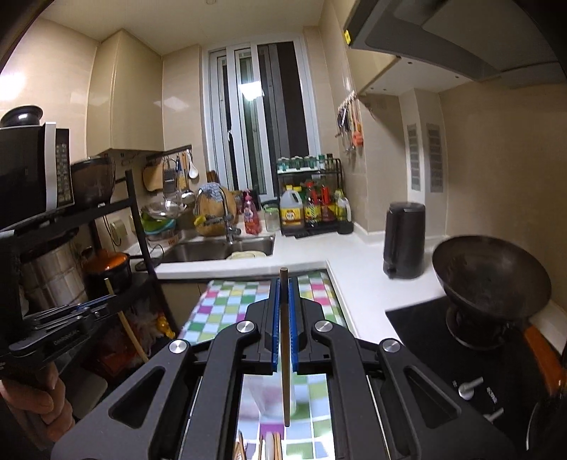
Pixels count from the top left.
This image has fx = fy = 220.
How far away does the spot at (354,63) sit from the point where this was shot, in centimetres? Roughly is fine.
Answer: 69
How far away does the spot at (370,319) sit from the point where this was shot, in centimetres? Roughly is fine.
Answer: 51
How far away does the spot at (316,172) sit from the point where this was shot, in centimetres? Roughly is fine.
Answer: 127
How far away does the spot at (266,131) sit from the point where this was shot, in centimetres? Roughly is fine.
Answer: 140
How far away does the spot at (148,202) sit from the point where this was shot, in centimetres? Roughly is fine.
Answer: 142
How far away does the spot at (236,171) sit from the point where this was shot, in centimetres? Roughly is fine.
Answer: 149
